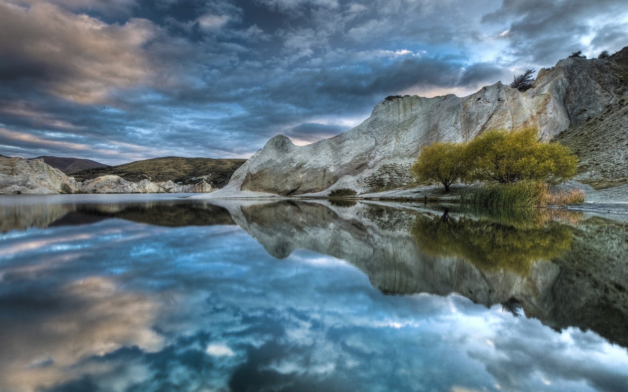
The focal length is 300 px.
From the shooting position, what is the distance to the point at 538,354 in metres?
2.47

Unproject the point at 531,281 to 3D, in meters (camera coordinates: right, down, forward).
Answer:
(3.06, 1.20, 4.27)

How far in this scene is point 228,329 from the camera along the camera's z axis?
2.85 meters

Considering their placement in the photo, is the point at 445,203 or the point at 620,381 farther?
the point at 445,203

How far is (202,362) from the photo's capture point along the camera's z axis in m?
2.29

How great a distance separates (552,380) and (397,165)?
3903cm

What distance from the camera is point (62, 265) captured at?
5309mm

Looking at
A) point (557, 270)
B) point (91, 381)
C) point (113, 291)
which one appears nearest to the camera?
point (91, 381)

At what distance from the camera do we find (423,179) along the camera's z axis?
31016mm

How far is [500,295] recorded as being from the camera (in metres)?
3.77

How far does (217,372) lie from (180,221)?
11.3m

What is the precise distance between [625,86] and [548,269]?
1976 inches

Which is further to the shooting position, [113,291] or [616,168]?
[616,168]

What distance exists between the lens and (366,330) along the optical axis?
2857 millimetres

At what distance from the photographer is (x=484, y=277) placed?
4480 mm

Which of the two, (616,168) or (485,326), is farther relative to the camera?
(616,168)

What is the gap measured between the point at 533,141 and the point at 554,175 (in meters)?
3.54

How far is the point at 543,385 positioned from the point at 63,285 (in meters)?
5.46

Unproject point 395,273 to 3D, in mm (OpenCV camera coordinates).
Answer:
(1286, 1229, 4801)

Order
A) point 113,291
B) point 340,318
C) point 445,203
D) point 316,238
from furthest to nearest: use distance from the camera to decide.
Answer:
point 445,203, point 316,238, point 113,291, point 340,318

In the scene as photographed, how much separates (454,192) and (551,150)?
320 inches

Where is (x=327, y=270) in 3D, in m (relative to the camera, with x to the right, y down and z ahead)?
(0.22, 1.24, 5.02)

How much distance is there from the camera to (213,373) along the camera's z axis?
2.18 metres
